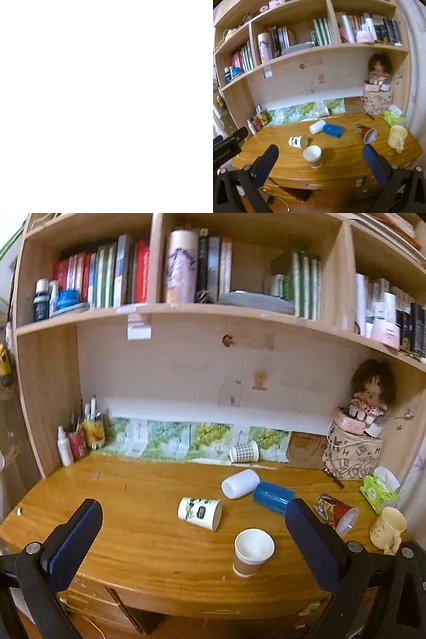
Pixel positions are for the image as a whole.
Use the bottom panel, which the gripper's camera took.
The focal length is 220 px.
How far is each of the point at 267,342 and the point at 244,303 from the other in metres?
0.285

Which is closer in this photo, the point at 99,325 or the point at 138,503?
the point at 138,503

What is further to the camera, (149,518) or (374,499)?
(374,499)

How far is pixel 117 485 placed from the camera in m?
0.549

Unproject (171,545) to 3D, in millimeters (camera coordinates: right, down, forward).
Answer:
(-81, 245, 398)

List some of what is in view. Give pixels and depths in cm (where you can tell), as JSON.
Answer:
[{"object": "checked cup", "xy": [243, 452], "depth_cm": 69.5}, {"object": "red patterned cup", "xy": [335, 513], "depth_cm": 43.2}, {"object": "green tissue pack", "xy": [380, 490]}, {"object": "cream mug", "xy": [389, 529]}, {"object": "plain white cup", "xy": [240, 483], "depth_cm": 54.2}, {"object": "brown-sleeved paper cup", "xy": [252, 552], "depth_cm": 32.9}]

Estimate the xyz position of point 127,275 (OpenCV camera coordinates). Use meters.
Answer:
(-0.200, -0.383, 0.422)

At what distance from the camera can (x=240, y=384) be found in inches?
27.28

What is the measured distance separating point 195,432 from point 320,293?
596 mm

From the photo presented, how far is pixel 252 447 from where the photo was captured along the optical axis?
27.47 inches

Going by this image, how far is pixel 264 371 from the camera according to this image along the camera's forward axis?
674 millimetres

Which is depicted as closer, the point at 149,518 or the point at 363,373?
the point at 149,518

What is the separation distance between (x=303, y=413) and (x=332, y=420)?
12.4 cm

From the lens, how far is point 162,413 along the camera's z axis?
0.738 m

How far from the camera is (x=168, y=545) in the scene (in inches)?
15.63

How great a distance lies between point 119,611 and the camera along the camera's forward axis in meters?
0.394

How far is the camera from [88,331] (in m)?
0.619

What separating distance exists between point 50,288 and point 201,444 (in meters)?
0.713
